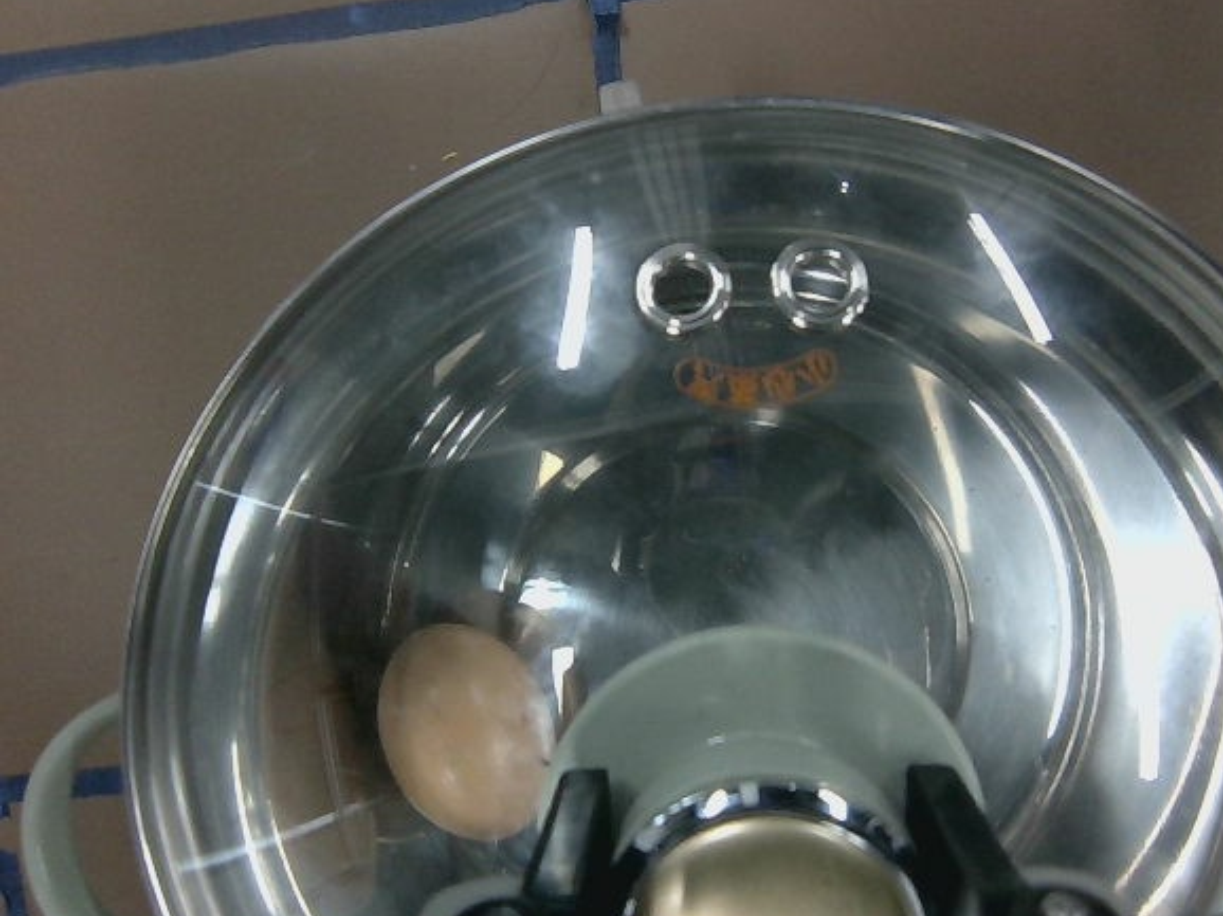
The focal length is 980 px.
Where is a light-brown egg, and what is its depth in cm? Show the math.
Location: (462, 716)
Opposite edges: (465, 627), (465, 836)
Size in the image = 836 - 627 = 209 px
Actual size: about 5.2 cm
Distance from the camera = focal length * actual size / size in the image = 980 * 5.2 / 209 = 24.4 cm
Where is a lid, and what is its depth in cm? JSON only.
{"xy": [1027, 483], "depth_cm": 23.0}
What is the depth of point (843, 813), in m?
0.128
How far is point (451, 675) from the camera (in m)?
0.238
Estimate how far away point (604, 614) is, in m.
0.246
